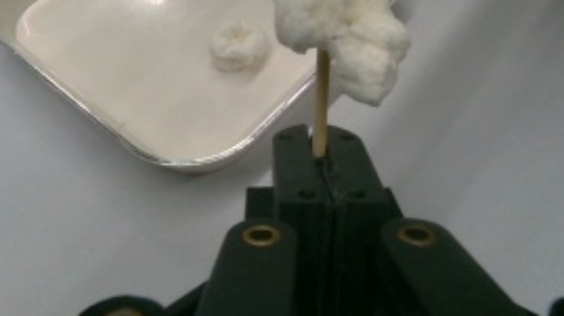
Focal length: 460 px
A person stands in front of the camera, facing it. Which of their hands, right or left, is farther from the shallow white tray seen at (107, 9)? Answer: left
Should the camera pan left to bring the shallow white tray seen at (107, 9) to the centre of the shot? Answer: yes
